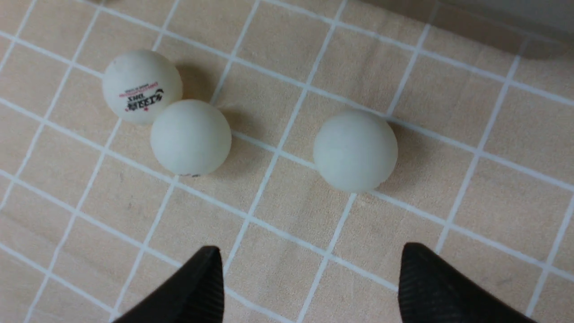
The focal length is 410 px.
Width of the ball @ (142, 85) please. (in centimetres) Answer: 3.8 centimetres
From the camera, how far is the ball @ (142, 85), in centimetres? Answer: 20.2 centimetres
